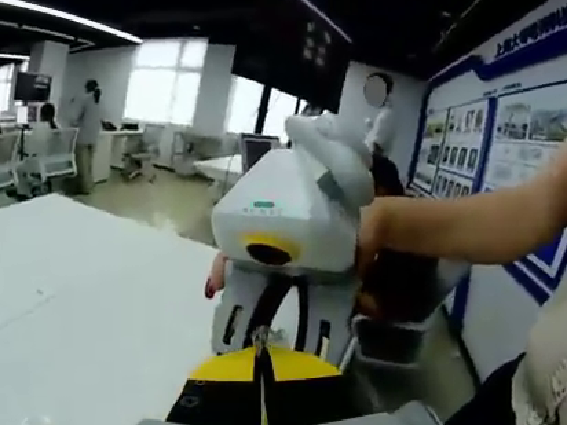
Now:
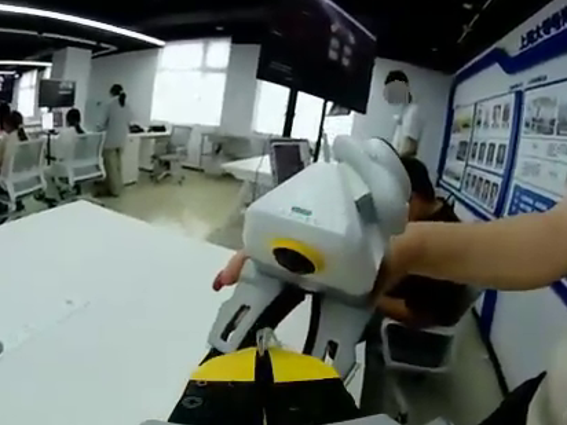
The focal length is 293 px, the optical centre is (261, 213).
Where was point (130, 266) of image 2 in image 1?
[101, 257]
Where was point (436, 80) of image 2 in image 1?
[410, 85]
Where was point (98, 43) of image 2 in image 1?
[76, 38]
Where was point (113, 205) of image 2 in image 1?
[84, 201]
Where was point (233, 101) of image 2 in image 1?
[206, 101]
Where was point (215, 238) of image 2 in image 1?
[187, 234]
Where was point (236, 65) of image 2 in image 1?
[210, 65]
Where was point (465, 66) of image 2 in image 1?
[440, 72]
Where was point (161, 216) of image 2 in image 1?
[132, 214]
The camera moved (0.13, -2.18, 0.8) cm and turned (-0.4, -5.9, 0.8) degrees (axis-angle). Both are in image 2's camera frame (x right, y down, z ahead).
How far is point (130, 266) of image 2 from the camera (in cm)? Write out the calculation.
Same point in image 1: (101, 257)
Lens distortion: too large to triangulate
Estimated depth ≈ 71.2 cm
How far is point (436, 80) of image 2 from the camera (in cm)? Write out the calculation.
Same point in image 1: (410, 85)
Lens distortion: too large to triangulate
Estimated depth ≈ 360.0 cm
